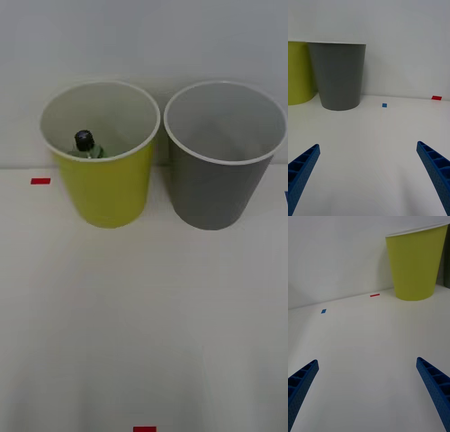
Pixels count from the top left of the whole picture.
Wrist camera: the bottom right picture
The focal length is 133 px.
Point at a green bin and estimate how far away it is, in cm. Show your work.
Pixel: (416, 263)
Opposite edges: (416, 231), (428, 297)
Size in pixels = √((428 - 416)² + (297 - 231)²) = 67 px
Physical size ≈ 23.6 cm
Depth = focal length · physical size / size in pixels = 133 · 23.6 / 67 = 46.8 cm
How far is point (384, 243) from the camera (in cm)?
54.7
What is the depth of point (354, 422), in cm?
22.1
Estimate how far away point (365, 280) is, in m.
0.63
